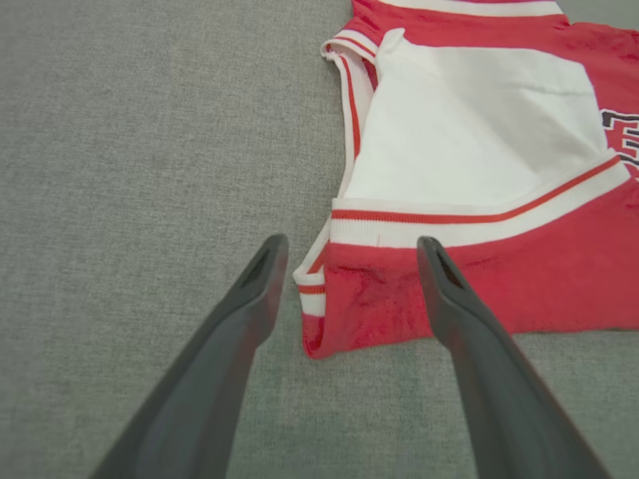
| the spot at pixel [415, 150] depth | 0.16 meters. |
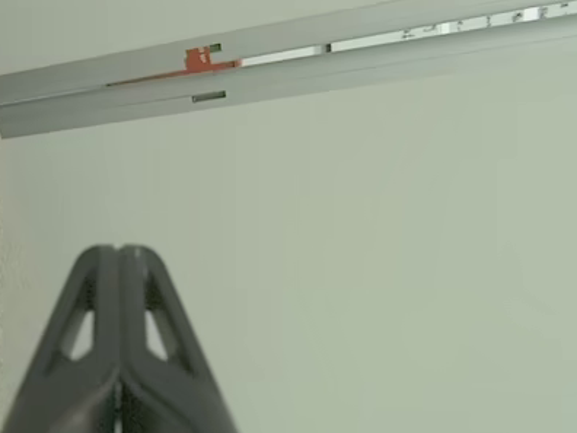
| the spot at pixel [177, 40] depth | 0.72 meters. |
